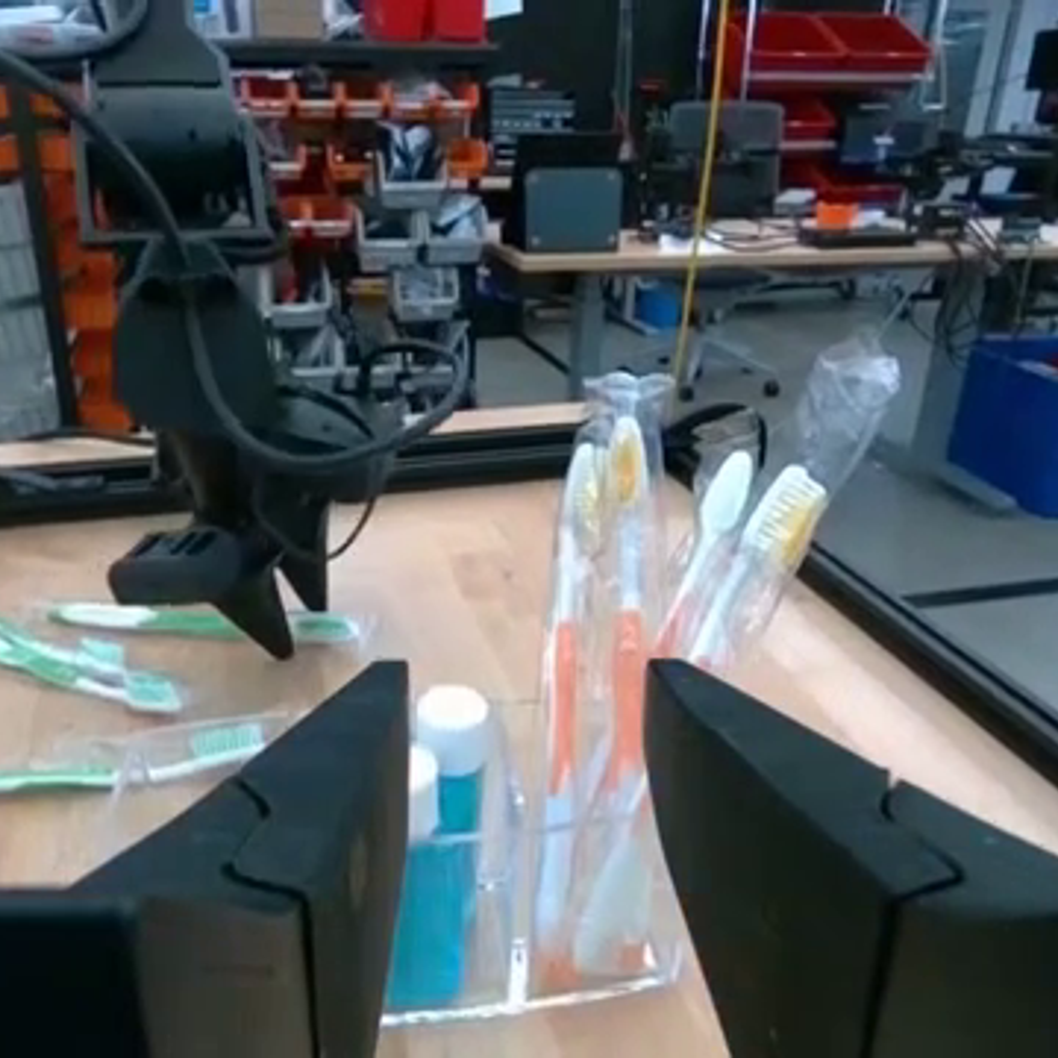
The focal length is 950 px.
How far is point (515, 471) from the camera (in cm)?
73.9
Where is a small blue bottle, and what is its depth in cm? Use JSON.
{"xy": [433, 938], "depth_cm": 29.8}
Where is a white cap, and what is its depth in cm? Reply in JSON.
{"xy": [451, 706], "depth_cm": 30.7}
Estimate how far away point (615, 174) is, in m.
2.290
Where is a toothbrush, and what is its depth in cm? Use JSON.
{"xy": [210, 747], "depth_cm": 42.4}
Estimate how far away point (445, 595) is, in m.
0.571
